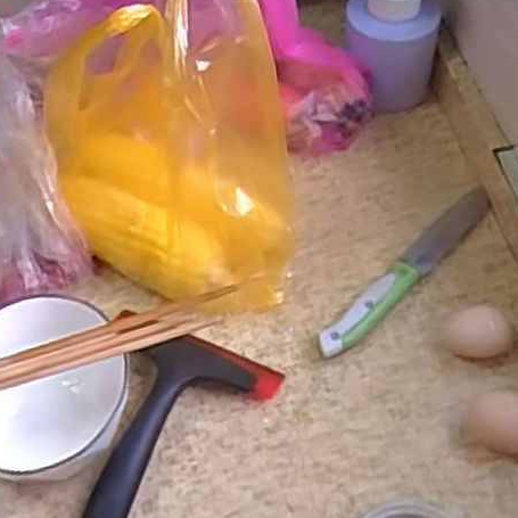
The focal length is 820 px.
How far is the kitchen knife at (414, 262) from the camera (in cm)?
63.7
